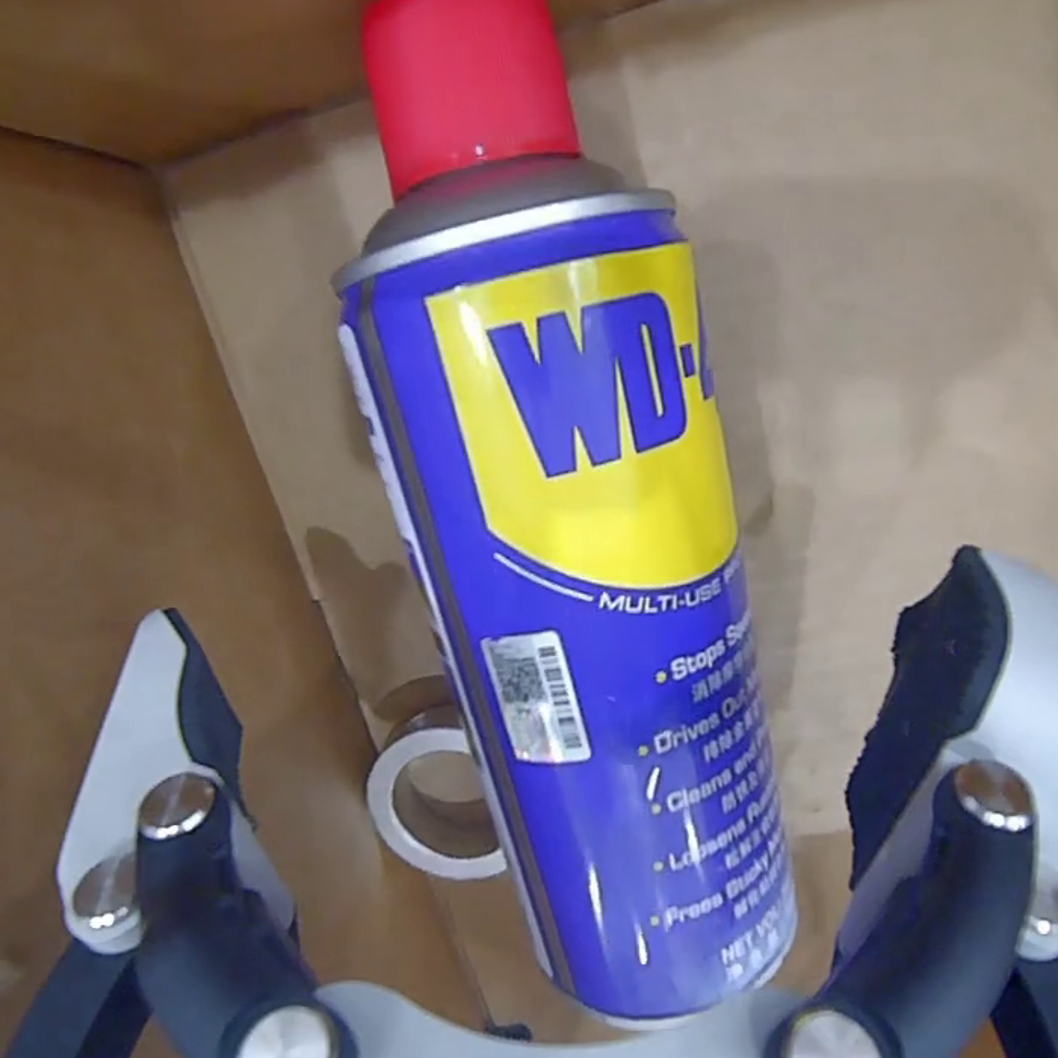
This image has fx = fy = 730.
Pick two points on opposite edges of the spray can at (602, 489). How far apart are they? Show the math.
Real span ≈ 5.9 cm
Edge pixels: (396, 525), (728, 467)
Span in pixels = √((728 - 396)² + (525 - 467)²) = 337 px
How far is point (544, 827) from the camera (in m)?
0.14
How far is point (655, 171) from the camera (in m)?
0.15
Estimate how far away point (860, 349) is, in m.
0.16
